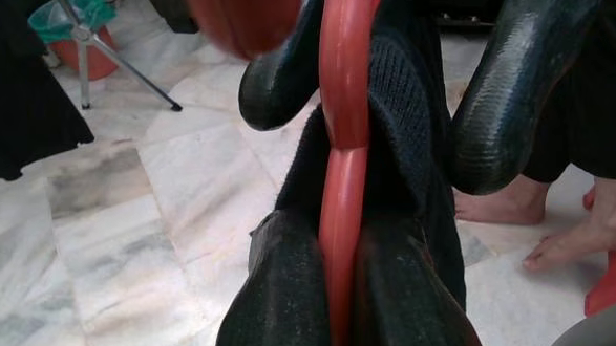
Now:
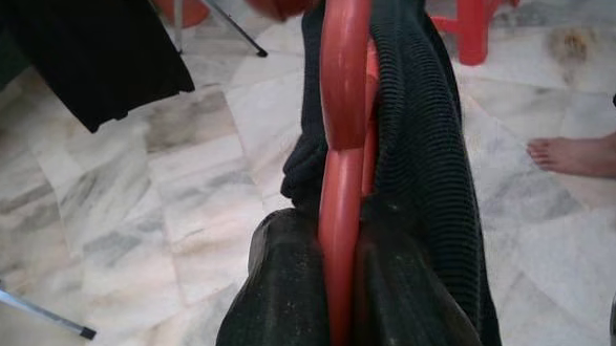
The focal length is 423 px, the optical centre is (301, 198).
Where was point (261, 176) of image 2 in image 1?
[181, 240]
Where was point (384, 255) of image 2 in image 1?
on the gripper
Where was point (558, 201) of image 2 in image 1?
[470, 249]
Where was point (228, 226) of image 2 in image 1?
[146, 298]
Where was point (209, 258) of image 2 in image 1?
[126, 336]
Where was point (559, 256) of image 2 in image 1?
[476, 304]
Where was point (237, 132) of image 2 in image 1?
[153, 192]
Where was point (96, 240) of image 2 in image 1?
out of view
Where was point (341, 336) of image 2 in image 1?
on the gripper
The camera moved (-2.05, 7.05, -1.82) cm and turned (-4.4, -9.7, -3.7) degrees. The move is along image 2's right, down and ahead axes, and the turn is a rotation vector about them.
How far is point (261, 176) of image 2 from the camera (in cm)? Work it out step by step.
Match in image 1: (181, 240)
Lens distortion: small
Corrected for the turn = (181, 240) rotated by (4.4, 9.7, 3.7) degrees = (255, 201)
Parallax in y = 201 - 176 = 25 px
Pixels from centre = 201 - 198 = 3 px
Depth = (focal length * move down - pixels from centre * move ahead) / parallax = (423 * 7.05 - 3 * (-1.82)) / 25 = (2982.15 - (-5.46)) / 25 = 2987.61 / 25 = 119.5 cm
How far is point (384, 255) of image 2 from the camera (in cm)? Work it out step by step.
Match in image 1: it moves with the camera, so can't triangulate
Depth by eye: about 6.5 cm
